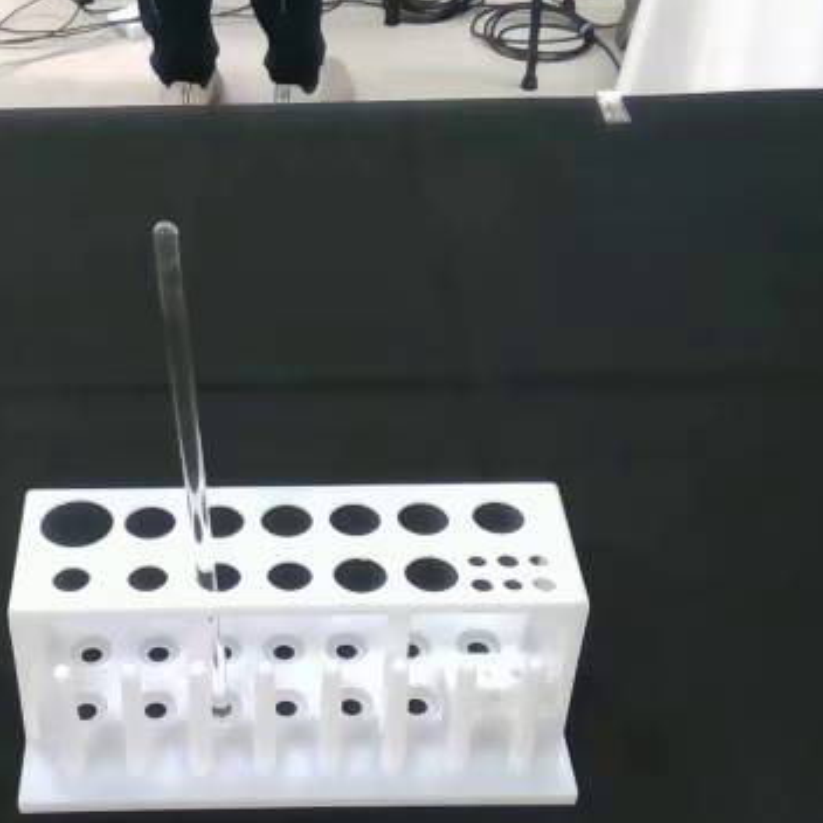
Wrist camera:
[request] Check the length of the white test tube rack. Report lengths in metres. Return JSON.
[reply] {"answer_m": 0.226}
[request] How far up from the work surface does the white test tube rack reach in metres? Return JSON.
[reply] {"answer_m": 0.091}
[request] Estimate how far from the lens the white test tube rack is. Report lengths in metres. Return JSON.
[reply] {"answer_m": 0.589}
